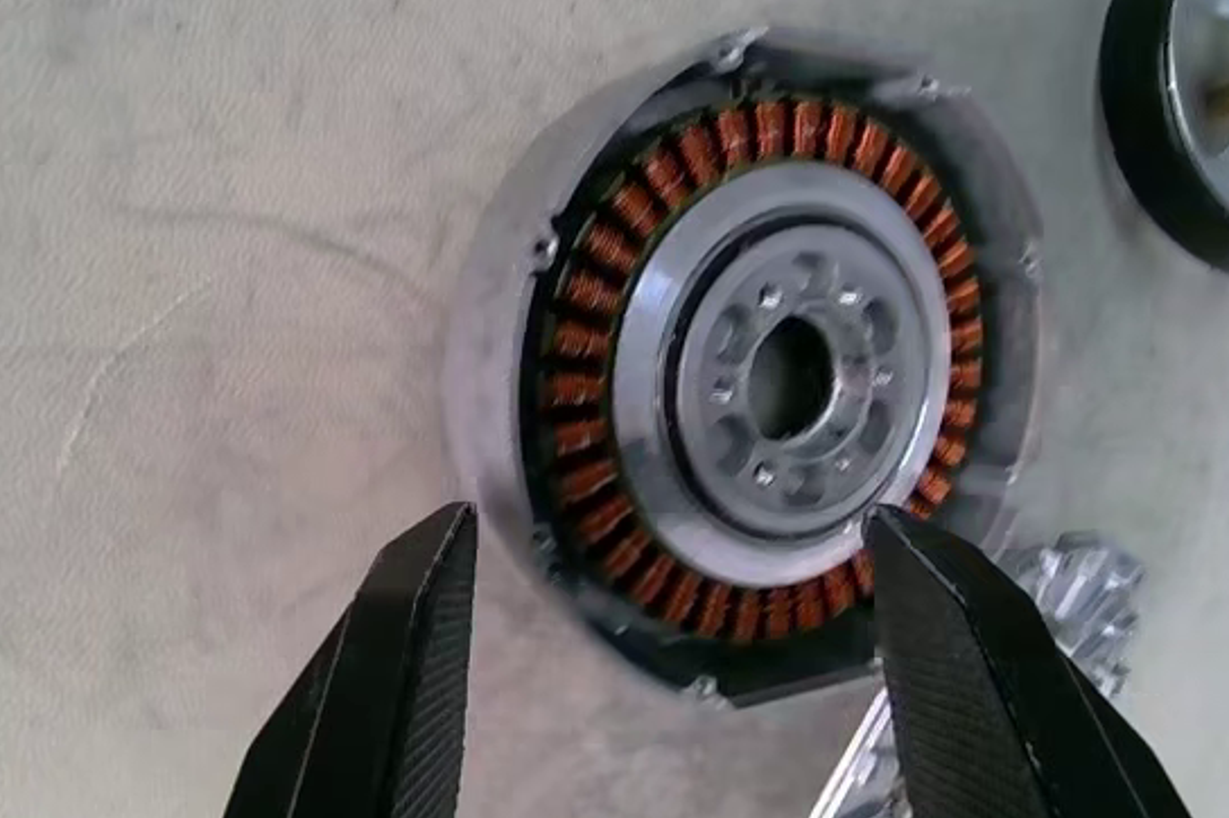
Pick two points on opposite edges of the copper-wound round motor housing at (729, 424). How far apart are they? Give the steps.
True size ≈ 9.4 cm
Opposite edges: (664, 681), (828, 40)
Size in pixels = √((828 − 664)² + (681 − 40)²) = 662 px
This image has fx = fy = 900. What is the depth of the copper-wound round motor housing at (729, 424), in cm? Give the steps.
Depth = focal length × true size ÷ size in pixels = 900 × 9.4 ÷ 662 = 12.8 cm
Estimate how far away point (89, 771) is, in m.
0.11
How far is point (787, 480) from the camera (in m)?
0.13
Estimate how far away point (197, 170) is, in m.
0.11
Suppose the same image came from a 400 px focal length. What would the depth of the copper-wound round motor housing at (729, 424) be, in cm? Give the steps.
Depth = focal length × true size ÷ size in pixels = 400 × 9.4 ÷ 662 = 5.7 cm
